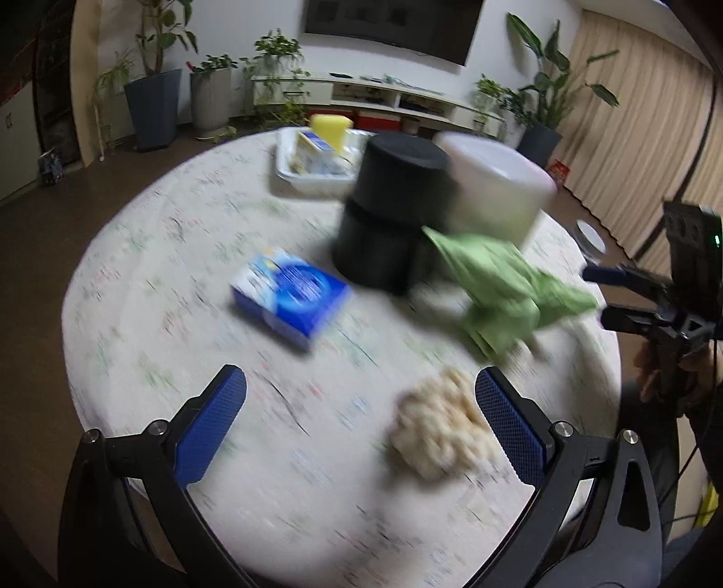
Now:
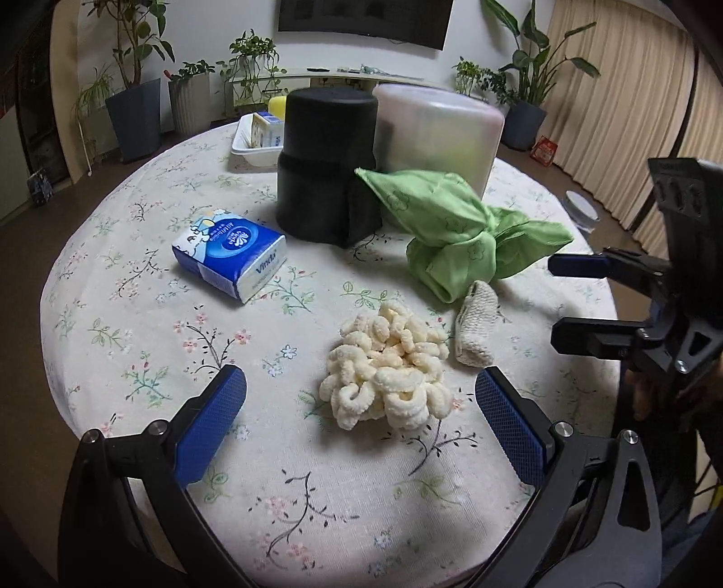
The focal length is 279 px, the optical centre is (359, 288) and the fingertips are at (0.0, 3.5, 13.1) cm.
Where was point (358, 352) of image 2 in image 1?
[439, 417]
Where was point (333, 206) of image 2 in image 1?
[395, 260]
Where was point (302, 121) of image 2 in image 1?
[377, 176]
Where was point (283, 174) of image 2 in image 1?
[348, 221]
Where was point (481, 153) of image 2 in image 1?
[530, 217]
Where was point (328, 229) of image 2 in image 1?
[387, 280]
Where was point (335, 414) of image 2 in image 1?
[411, 464]
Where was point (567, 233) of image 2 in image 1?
[597, 304]
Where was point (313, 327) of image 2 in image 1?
[381, 381]
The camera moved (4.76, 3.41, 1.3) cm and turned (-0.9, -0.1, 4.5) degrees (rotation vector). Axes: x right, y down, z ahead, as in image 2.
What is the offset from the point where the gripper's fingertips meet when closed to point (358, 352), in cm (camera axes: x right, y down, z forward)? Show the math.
Same point in image 1: (439, 417)
Lens distortion: too large to triangulate
Depth by eye ≈ 12.1 cm
Right of the camera = (x - centre x) × depth / focal length = (358 - 359) × 12.1 / 279 = 0.0 cm
Down from the camera = (y - centre y) × depth / focal length = (352 - 288) × 12.1 / 279 = 2.8 cm
Offset = (right, down, depth) - fingertips = (0.0, 2.8, 12.1) - (0.0, 3.5, 13.1) = (0.0, -0.7, -1.0) cm
If I closed now, would that point be between the fingertips? yes
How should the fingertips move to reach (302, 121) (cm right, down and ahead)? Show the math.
Same point in image 1: (377, 176)
Lens distortion: too large to triangulate
Depth by eye ≈ 16.1 cm
Right of the camera ≈ -3.8 cm
Down from the camera ≈ -11.2 cm
Offset = (right, down, depth) - fingertips = (-3.8, -11.2, 16.1) - (0.0, 3.5, 13.1) = (-3.8, -14.7, 3.0) cm
If I closed now, would that point be between the fingertips? no
